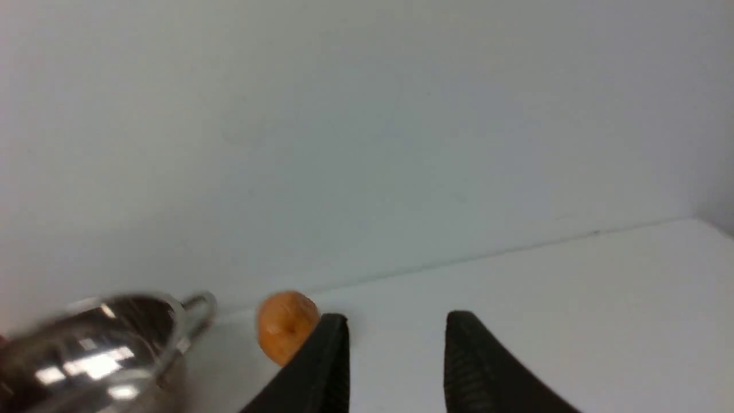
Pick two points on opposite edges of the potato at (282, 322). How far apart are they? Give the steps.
Physical span ≈ 6.4 cm
Endpoints: (261, 349), (304, 295)
Span in the image = sqrt((304 - 261)^2 + (349 - 295)^2) = 69 px
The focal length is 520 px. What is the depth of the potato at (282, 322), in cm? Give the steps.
Distance = focal length * physical span / span in the image = 520 * 6.4 / 69 = 48.2 cm
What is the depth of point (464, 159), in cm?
55.3
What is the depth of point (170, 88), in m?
0.531
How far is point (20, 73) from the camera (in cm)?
52.7
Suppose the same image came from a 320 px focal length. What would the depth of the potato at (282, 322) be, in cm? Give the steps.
Distance = focal length * physical span / span in the image = 320 * 6.4 / 69 = 29.7 cm
